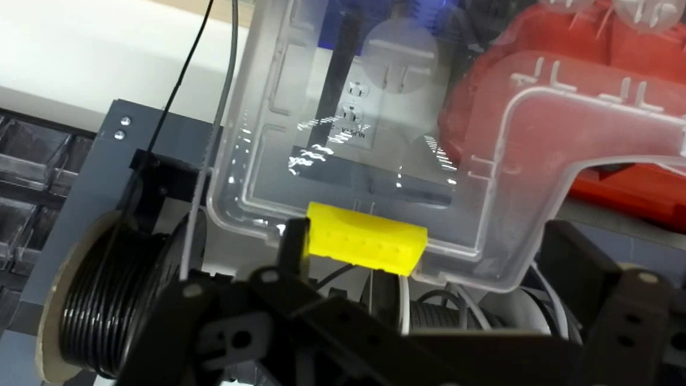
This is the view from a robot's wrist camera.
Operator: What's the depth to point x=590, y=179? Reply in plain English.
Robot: In camera coordinates, point x=590, y=179 has a depth of 477 mm.
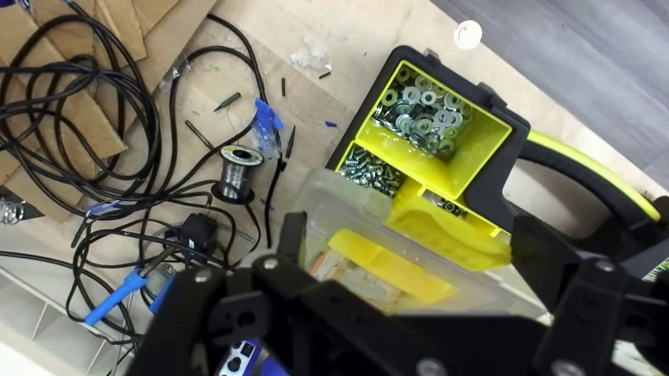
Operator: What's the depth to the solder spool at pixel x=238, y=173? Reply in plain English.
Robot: In camera coordinates, the solder spool at pixel x=238, y=173 has a depth of 459 mm.
